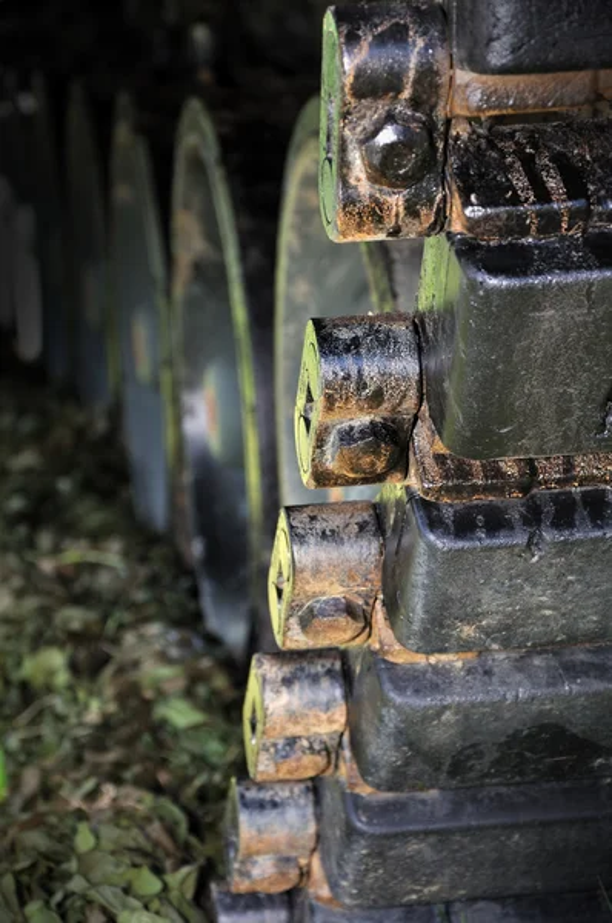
* **the tank road wheel at (219,391) depth (from camera):** 240 centimetres.
* **approx. length of the tank road wheel at (219,391):** 66 centimetres.
